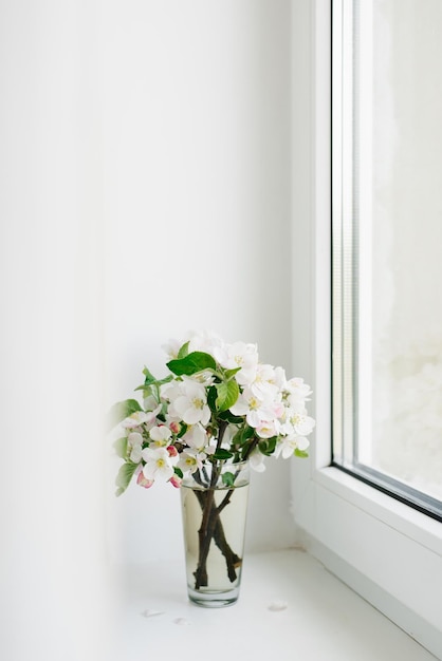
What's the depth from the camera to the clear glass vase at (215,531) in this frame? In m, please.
Approx. 1.042 m.

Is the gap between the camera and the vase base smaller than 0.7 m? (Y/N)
N.

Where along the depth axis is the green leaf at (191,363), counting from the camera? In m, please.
Approx. 1.001 m.

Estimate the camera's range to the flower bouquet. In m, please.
Approx. 1.059 m.

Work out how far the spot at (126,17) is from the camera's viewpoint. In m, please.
Approx. 1.151 m.

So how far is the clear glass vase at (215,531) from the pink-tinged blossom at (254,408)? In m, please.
Approx. 0.144 m.

